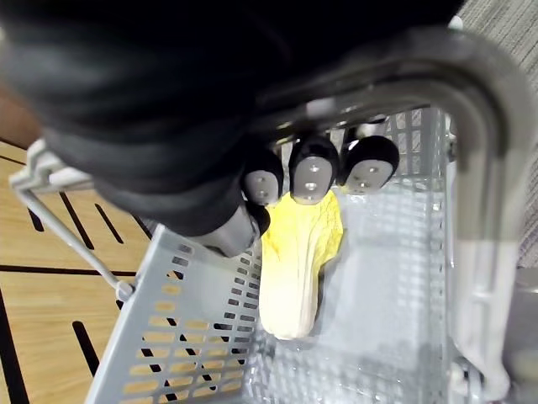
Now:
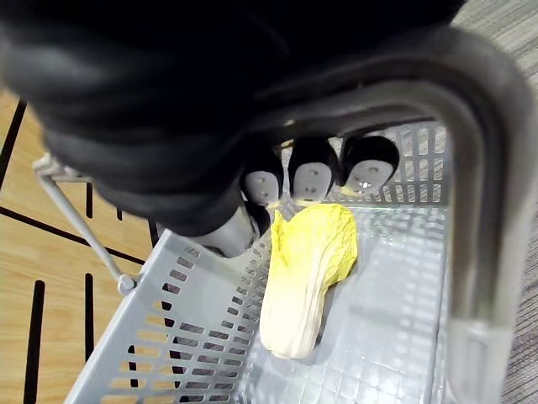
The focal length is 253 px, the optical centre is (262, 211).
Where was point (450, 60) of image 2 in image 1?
on the gripper
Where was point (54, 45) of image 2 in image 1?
on the gripper
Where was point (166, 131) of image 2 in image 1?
on the gripper
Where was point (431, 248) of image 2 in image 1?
hidden
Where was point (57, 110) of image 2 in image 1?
on the gripper
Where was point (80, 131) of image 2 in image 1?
on the gripper
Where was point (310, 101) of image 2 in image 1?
on the gripper
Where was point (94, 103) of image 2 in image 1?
on the gripper
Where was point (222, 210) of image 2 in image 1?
on the gripper
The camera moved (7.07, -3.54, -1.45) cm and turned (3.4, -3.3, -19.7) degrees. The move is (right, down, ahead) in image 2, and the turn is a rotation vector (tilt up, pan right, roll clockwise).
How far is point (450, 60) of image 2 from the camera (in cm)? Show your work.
Match in image 1: it moves with the camera, so can't triangulate
Depth by eye ≈ 4.8 cm
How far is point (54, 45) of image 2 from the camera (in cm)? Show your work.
Match in image 1: it moves with the camera, so can't triangulate
Depth by eye ≈ 3.9 cm
